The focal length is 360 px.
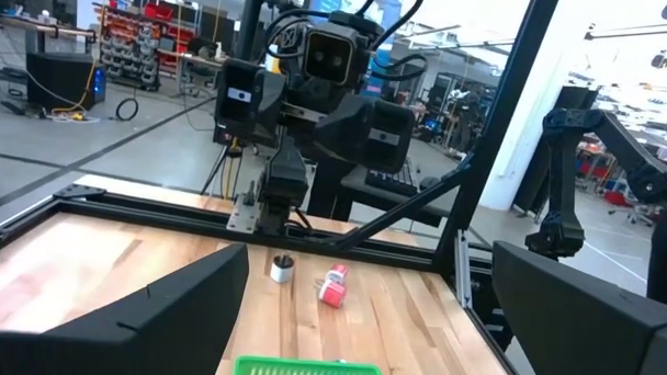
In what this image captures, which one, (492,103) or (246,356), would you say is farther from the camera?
(492,103)

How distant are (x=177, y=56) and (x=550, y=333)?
18.223 ft

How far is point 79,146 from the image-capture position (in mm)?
3173

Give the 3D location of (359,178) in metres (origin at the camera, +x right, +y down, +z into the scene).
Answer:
(0.073, -0.026, 1.005)

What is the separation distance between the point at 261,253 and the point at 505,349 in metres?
0.61

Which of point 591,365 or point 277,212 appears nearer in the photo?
point 591,365

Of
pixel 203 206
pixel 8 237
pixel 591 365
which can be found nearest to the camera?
pixel 591 365

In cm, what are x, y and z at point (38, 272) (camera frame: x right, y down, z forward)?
(-38.5, 11.1, 46.2)

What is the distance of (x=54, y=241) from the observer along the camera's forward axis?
0.53m

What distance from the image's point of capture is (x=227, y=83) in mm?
332

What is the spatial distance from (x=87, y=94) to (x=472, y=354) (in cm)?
473.1

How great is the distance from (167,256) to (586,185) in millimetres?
5616

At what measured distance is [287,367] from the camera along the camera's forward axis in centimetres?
35.4

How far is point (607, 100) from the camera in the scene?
3.91 metres

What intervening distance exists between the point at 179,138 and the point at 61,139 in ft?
3.65

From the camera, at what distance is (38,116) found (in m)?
3.64

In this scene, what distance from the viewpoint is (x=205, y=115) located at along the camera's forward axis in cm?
512.4

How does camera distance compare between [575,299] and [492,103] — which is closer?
[575,299]

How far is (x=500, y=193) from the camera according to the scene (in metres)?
4.15

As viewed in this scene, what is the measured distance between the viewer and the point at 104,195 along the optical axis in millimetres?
661

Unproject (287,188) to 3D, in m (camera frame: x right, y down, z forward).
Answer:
(-0.080, 0.001, 0.632)

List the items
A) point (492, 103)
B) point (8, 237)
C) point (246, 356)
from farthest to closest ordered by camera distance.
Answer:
1. point (492, 103)
2. point (8, 237)
3. point (246, 356)

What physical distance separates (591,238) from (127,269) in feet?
16.29
